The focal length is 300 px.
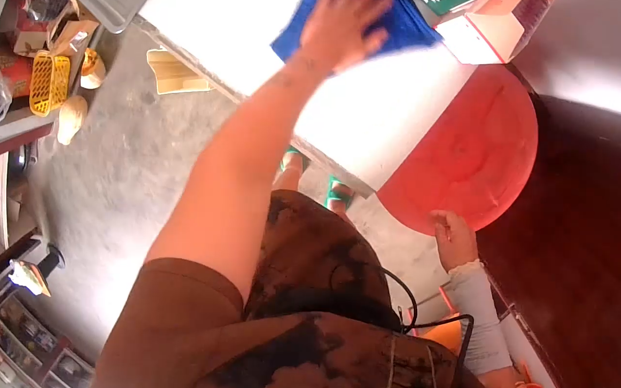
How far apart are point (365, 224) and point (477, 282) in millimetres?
933

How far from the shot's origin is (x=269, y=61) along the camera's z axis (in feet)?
1.521

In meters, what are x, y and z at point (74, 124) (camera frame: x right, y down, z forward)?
(-1.154, -0.289, 1.089)

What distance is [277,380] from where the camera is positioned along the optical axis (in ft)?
0.618

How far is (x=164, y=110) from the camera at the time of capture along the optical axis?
1159mm

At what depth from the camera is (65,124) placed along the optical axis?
3.574 feet

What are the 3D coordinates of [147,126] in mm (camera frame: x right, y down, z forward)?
(-748, -284, 1192)

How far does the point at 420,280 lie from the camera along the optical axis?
138.9 centimetres

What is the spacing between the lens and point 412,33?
1.383 feet

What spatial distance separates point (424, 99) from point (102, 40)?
1393 millimetres

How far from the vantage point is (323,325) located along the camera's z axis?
252 mm

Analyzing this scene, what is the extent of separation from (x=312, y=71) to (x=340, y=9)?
126 millimetres

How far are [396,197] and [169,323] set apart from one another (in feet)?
2.244

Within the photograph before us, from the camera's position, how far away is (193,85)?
3.635 feet

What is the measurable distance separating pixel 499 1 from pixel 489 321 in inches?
18.47

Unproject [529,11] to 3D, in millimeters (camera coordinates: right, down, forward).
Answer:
(322, -258, 288)

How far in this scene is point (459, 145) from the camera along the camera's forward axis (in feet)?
2.332

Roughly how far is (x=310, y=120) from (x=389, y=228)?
967 millimetres
